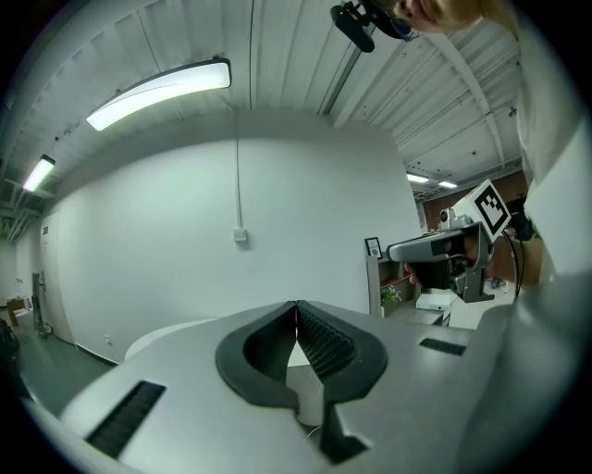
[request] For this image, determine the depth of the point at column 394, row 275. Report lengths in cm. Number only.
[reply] 115.4
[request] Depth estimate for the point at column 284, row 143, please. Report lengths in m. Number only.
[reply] 1.106
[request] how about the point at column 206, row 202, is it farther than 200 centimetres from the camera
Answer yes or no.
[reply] no
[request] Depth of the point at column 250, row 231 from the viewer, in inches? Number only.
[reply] 38.0
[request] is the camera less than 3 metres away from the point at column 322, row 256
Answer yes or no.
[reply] yes
